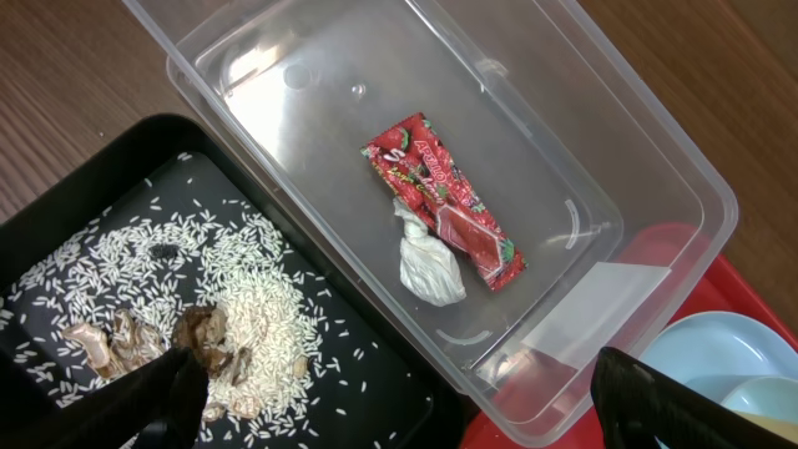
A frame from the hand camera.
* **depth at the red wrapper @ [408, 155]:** 28.0 cm
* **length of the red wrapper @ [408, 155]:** 13.3 cm
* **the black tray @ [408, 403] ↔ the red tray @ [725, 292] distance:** 27.4 cm
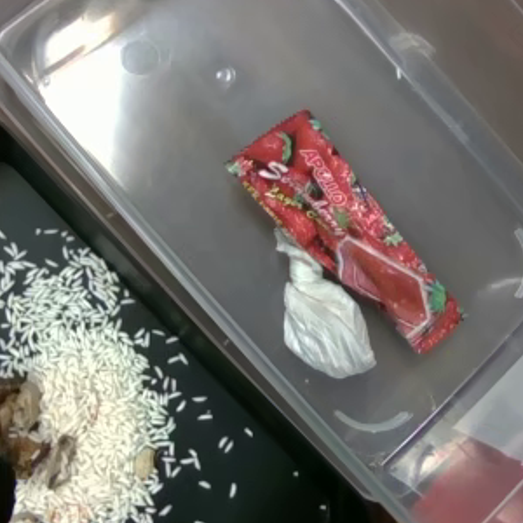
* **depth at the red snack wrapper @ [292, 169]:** 28.1 cm
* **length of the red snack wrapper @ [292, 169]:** 13.5 cm
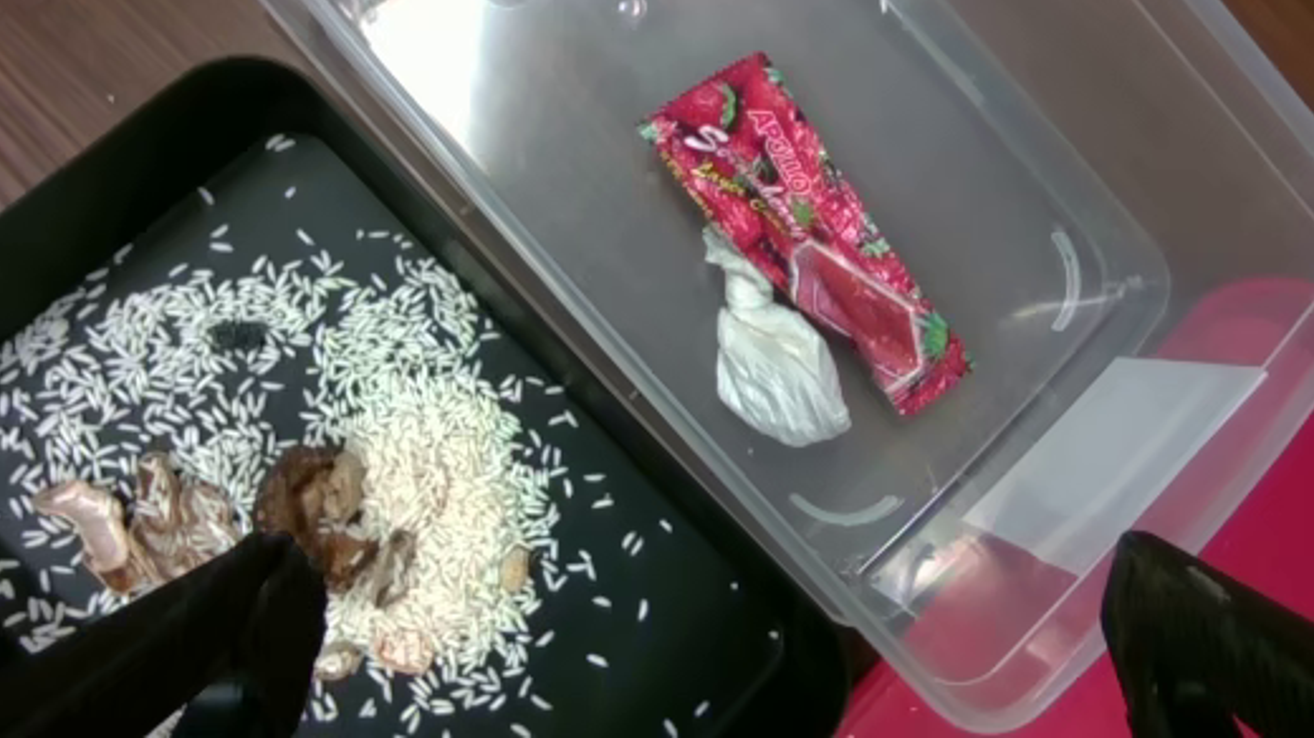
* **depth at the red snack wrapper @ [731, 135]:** 28.0 cm
